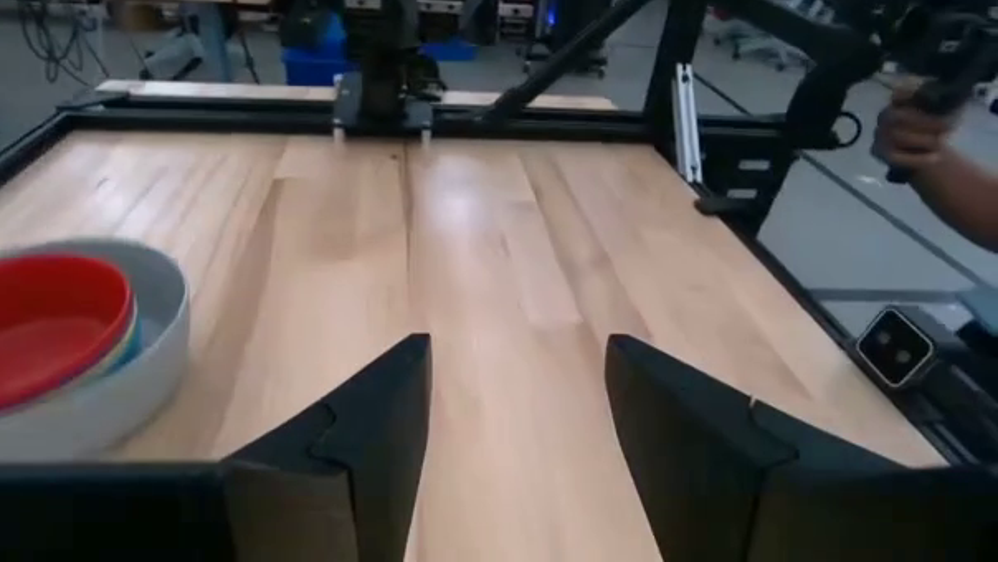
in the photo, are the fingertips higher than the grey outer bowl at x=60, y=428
Yes.
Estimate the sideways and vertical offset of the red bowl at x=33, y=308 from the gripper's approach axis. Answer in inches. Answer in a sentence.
To center the red bowl at x=33, y=308 on the tool axis, the gripper moves 11.0 inches left and 3.1 inches down.
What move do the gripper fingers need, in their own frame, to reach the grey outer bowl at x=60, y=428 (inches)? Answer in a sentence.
Shift 8.4 inches left, 4.2 inches down and 4.7 inches forward.
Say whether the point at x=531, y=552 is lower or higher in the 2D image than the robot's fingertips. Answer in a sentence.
In the 2D image, the point at x=531, y=552 appears lower than the robot's fingertips.
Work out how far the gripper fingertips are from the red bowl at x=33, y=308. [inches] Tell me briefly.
Estimated at 13.9 inches.
